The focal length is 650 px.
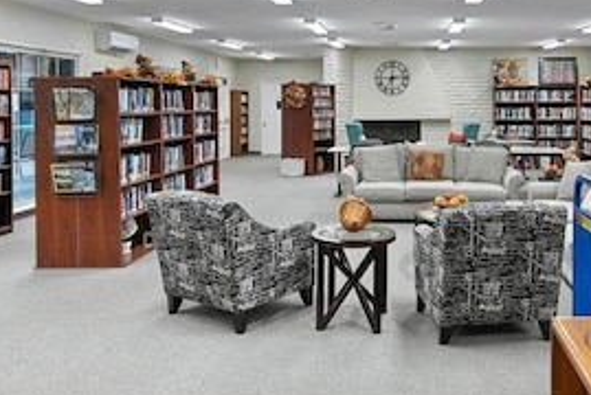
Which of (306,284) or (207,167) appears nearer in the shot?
(306,284)

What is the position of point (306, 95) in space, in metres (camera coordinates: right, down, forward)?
(0.25, -2.01, 12.69)

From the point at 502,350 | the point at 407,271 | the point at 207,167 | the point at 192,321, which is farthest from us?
the point at 207,167

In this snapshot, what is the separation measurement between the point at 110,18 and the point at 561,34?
24.2 feet

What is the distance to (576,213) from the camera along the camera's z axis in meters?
3.42

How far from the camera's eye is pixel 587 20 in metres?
8.97

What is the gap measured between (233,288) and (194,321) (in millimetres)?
490

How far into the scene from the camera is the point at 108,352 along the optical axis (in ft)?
13.8

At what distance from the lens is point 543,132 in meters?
12.0

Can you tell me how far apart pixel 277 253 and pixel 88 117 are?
8.09 ft

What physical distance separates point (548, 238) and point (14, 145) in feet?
23.5

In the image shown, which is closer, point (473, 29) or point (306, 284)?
point (306, 284)

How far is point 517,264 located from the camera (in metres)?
3.80

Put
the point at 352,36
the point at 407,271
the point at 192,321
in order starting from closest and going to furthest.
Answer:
1. the point at 192,321
2. the point at 407,271
3. the point at 352,36

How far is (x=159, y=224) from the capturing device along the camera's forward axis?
4.69m

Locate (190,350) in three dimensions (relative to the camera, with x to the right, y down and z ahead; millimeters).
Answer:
(-585, 871, 4169)

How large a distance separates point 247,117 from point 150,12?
827 cm

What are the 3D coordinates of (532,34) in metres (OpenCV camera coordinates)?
(4.11, -2.82, 10.61)

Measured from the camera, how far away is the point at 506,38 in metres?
11.3

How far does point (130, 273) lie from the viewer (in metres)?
6.02

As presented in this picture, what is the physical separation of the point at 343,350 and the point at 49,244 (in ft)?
10.9

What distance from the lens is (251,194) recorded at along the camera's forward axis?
34.3 ft
